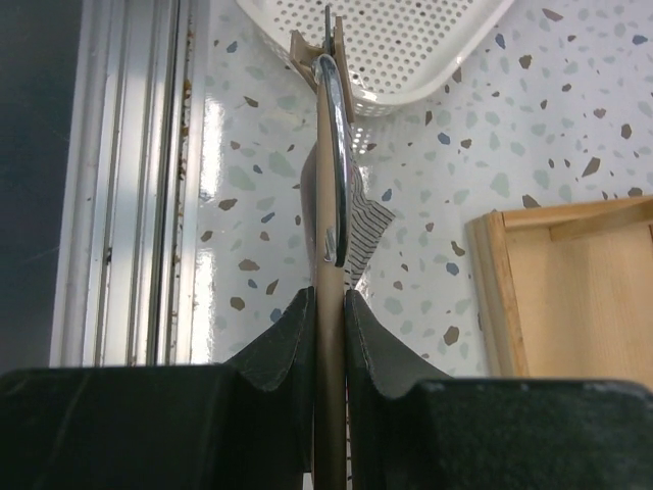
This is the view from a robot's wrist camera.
> Guess how far pixel (408,232) is from the lens. Give it in cm. Leave out the unit.
43.3
> Estimate depth: pixel (416,44). Give it in cm. Leave out the unit.
45.2
> Could you check if pixel (15,93) is closer to the camera than 97 cm?
Yes.
> Along the viewing direction, how far away is pixel (490,431) in cm? Leave out the unit.
3.1
> How much distance separates the camera from pixel (246,185) in cm? Leave out the unit.
41.9
> How far would I have to move to get from pixel (416,44) to pixel (490,431) in a straight line in cm? Leave out the unit.
49.6
> Tell me how far into the scene pixel (91,28) sits, measured from the camera. Give it in cm. Leave out the unit.
41.4
> Report the depth value at pixel (464,293). Give it in cm. Leave out the unit.
43.2
